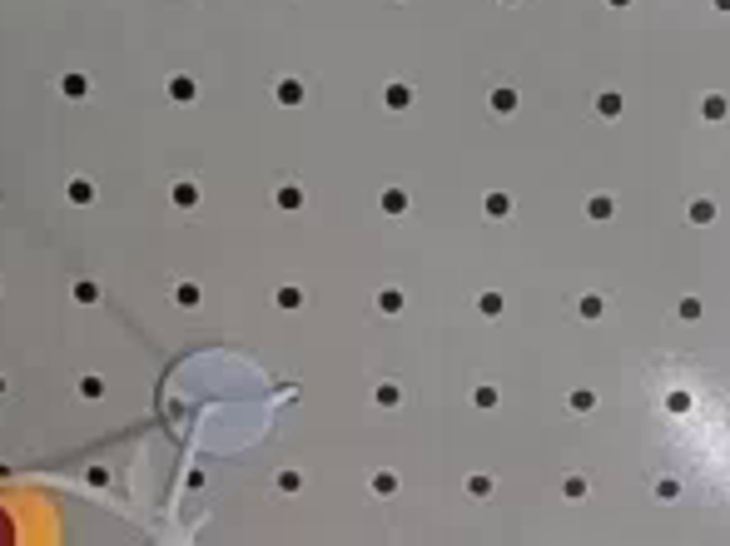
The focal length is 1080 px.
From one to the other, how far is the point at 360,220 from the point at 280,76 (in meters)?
0.04

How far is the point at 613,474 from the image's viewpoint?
1.062 feet

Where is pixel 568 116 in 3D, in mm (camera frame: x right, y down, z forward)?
(56, -43, 294)

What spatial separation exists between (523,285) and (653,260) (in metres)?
0.04

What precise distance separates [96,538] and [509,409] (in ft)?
0.43

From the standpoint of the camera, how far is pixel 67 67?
0.29 m

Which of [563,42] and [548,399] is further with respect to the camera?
[548,399]

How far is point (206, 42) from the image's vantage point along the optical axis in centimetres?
29.0

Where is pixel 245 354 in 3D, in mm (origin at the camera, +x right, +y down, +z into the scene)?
(-34, 24, 314)

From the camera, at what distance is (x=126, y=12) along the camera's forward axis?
28.9 cm

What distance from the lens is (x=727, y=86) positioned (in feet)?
0.96

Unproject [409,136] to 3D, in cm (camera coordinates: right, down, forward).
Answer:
(1.2, -3.7, 29.6)

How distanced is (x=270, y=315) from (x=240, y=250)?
0.02m

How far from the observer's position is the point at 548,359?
0.31 meters

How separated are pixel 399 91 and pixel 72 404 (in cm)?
13.3

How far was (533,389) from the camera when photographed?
316 mm

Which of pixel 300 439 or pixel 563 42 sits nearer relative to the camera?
pixel 563 42

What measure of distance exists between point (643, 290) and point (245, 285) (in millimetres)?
114

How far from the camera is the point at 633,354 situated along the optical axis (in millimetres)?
313

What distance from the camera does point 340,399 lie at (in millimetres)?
318

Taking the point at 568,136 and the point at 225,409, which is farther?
the point at 225,409
